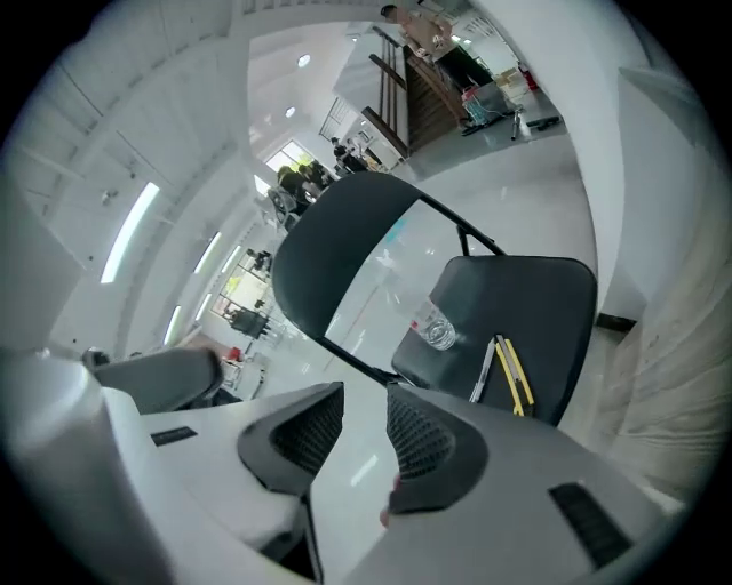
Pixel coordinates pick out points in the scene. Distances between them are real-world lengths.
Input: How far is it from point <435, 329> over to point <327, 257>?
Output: approximately 10.4 in
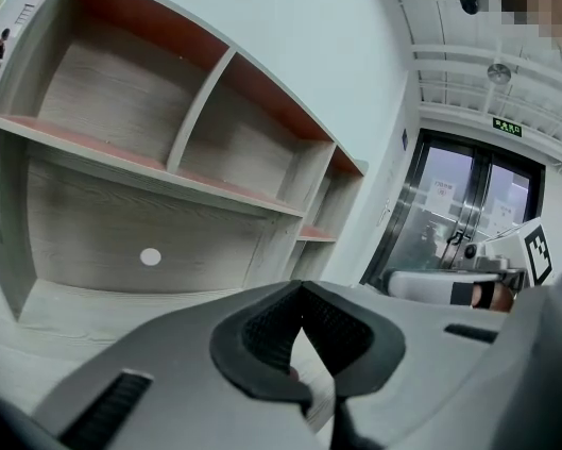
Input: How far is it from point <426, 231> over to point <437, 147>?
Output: approximately 45.7 in
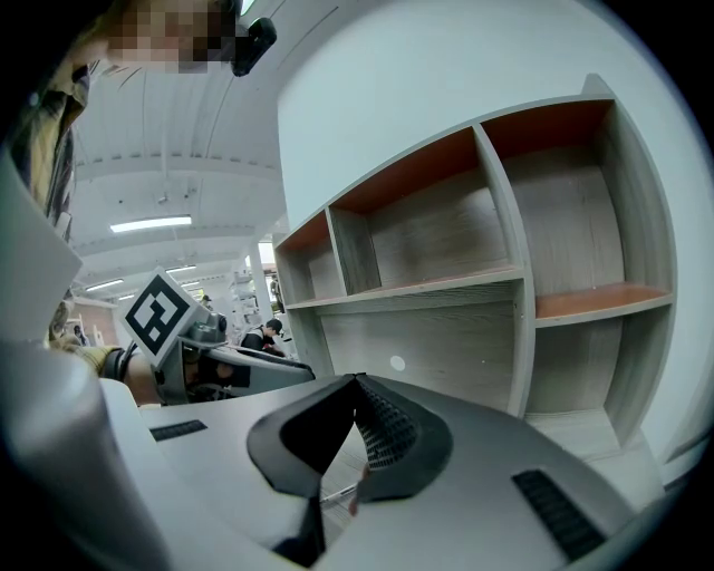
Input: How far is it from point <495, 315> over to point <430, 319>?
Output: approximately 5.7 in
